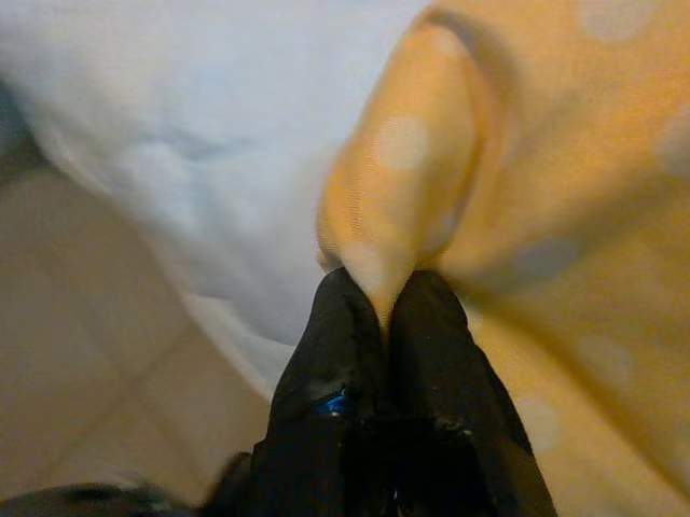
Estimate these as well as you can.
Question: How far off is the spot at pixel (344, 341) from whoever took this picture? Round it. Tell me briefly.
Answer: 0.07 metres, roughly.

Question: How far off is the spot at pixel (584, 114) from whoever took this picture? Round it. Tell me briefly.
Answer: 0.07 metres, roughly.

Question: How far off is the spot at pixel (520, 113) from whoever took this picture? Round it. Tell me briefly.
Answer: 0.08 metres, roughly.

